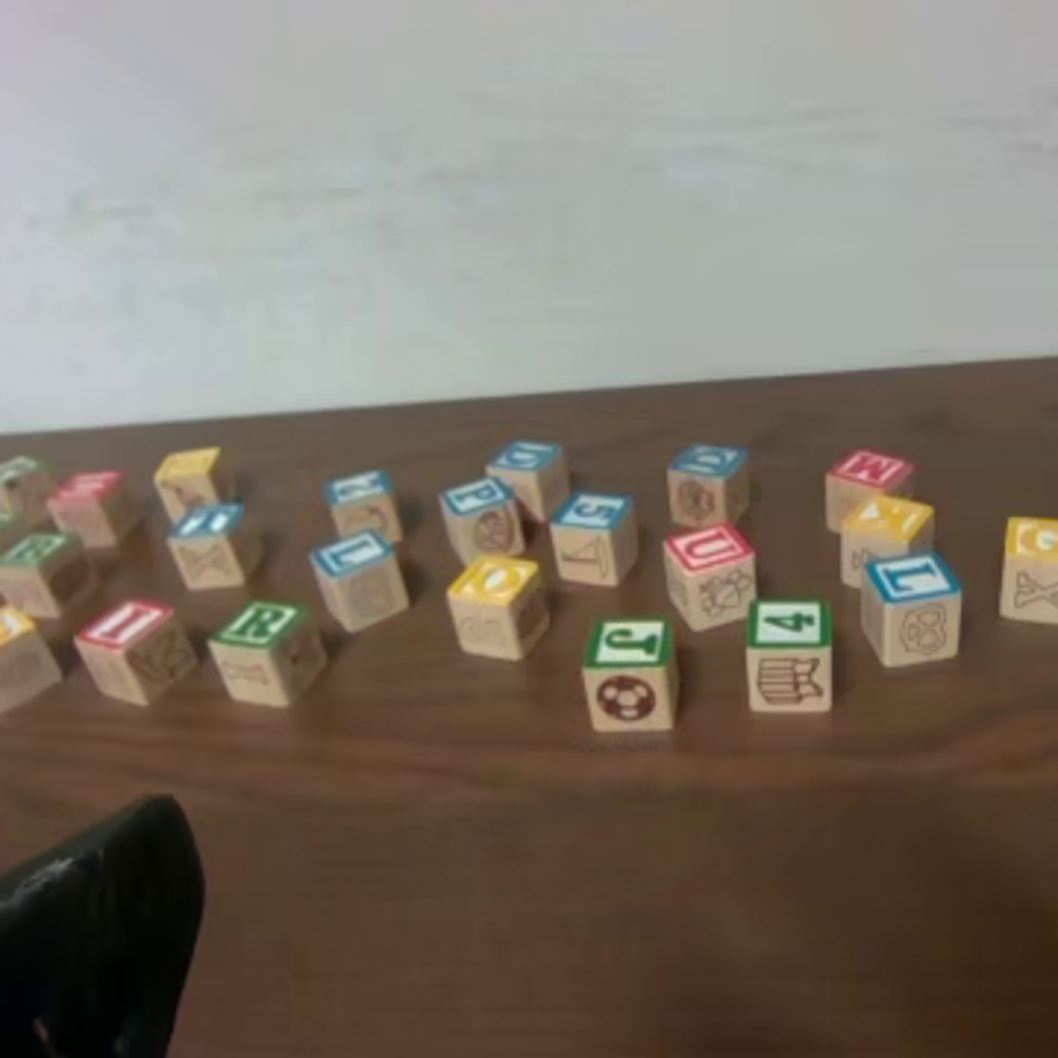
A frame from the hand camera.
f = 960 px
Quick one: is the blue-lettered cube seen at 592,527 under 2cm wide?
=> No
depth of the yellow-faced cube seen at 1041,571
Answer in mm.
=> 370mm
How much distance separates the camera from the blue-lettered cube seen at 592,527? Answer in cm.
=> 42.0cm
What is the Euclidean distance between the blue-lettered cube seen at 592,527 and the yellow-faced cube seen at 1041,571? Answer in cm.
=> 18.6cm
